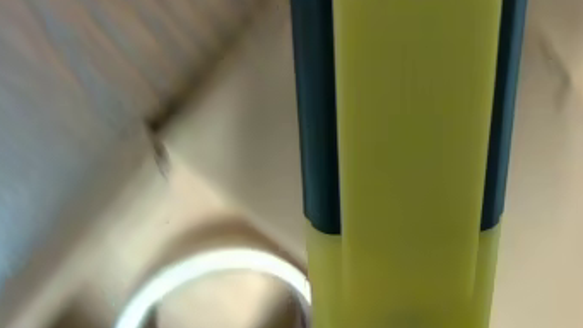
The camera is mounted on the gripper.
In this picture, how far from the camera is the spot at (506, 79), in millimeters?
60 mm.
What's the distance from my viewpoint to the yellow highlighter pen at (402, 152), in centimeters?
6.3 cm.
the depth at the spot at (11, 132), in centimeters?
23.3 cm.
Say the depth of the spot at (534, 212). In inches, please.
12.3 in.
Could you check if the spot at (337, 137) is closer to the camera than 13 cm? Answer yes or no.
Yes.
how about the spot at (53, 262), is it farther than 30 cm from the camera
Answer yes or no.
No.
